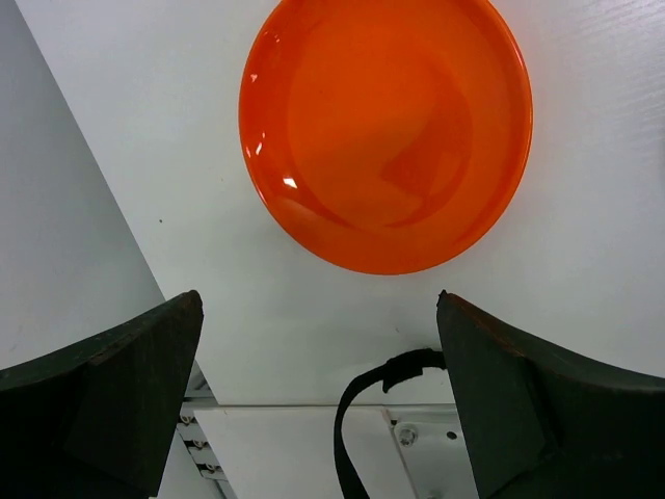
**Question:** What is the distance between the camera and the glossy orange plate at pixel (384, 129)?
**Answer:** 209 mm.

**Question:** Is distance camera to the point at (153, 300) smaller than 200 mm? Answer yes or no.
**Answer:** No.

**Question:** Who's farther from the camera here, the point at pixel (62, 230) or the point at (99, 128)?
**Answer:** The point at pixel (62, 230).

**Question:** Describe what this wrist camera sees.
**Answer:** A shiny orange plate sits on a white surface, partly cut off by the top of the picture. Two dark gripper fingers reach in from the lower left and lower right, and a black strap hangs between them. Below the edge of the surface there are white panels and some metal hardware.

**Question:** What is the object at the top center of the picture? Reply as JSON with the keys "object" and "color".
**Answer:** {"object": "plate", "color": "orange"}

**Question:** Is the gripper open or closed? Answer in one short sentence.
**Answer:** The gripper is open.

